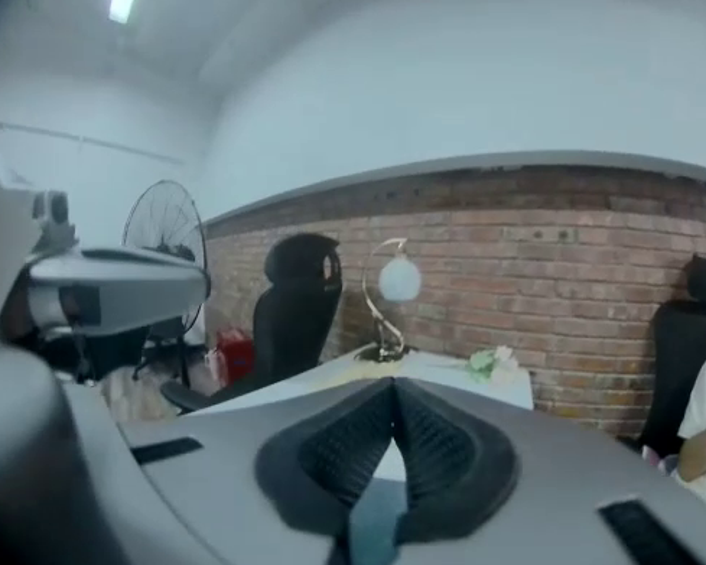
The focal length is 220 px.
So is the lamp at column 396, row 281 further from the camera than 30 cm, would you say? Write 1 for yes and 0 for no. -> 1
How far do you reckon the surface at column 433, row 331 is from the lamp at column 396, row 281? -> 30.3 cm
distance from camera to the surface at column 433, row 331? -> 78.5 cm
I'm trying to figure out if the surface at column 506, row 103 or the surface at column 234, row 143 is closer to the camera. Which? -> the surface at column 506, row 103
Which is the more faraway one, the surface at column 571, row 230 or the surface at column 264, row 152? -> the surface at column 264, row 152
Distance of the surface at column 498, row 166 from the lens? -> 60.1 cm
